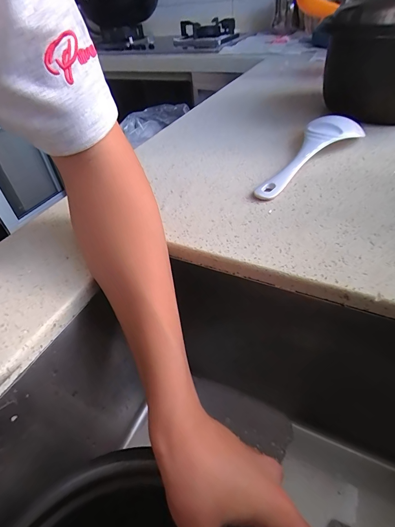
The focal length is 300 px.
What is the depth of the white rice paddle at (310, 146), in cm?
35.6
